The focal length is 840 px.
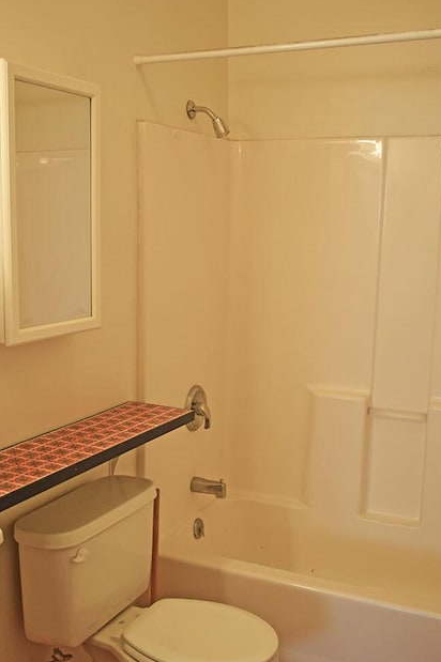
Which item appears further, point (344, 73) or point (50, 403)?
point (344, 73)

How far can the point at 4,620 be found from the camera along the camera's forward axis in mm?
2168

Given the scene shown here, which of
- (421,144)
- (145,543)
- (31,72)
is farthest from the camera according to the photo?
(421,144)

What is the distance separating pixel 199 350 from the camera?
312 cm

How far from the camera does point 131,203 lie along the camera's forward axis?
2659mm

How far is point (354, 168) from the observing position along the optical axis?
312 centimetres

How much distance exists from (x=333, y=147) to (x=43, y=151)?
138 centimetres

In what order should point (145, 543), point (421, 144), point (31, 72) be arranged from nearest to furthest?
point (31, 72) < point (145, 543) < point (421, 144)

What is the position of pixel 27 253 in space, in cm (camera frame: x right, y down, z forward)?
(-47, -19, 205)

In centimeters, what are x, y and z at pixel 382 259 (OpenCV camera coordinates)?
(59, -26, 310)

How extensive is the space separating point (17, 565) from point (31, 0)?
57.7 inches

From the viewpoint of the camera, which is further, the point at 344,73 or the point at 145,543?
the point at 344,73

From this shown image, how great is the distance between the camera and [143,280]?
271 cm

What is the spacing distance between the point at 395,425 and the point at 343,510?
390 millimetres

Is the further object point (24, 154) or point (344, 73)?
point (344, 73)

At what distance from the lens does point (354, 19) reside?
10.3 feet

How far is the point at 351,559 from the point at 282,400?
0.66m

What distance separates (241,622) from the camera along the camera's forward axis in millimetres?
2271

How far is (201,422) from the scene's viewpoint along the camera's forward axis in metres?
3.00

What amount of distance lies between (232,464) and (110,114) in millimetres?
1543

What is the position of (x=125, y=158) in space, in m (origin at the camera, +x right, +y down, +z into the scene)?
(-0.29, -0.53, 2.61)

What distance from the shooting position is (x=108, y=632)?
7.36 feet

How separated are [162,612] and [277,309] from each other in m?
1.36
